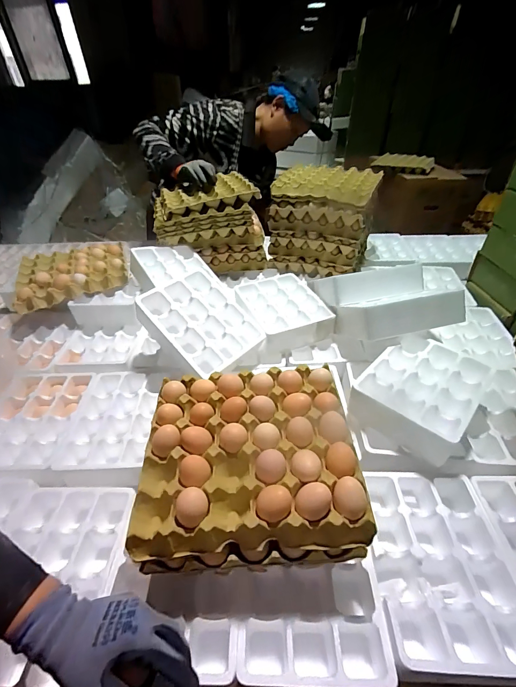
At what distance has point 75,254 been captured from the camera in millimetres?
1002

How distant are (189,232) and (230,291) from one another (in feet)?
0.707

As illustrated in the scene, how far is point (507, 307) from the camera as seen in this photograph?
0.860 metres

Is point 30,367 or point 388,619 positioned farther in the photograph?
point 30,367

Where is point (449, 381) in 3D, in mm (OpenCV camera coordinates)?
(367, 73, 620)

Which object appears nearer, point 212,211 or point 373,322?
point 373,322

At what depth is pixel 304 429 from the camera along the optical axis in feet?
1.575

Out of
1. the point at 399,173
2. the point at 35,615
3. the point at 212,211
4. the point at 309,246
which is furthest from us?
the point at 399,173

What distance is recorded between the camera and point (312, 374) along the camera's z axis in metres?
0.557

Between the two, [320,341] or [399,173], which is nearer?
[320,341]

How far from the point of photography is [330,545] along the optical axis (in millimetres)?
388

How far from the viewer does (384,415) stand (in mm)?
598

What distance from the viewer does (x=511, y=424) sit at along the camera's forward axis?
2.058ft

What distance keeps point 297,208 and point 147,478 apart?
2.748 ft

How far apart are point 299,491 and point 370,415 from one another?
26.2cm

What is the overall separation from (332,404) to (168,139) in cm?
110.6

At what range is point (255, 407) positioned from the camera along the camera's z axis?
506 millimetres

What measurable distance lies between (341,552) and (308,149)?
2.728 metres

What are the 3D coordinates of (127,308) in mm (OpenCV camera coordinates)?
(-351, -93, 871)

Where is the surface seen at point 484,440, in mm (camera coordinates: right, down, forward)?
(422, 181, 605)

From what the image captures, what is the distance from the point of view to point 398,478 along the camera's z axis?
0.544 m

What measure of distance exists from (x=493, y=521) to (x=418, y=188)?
1626mm

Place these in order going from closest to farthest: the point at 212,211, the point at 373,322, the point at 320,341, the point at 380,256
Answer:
the point at 373,322, the point at 320,341, the point at 212,211, the point at 380,256
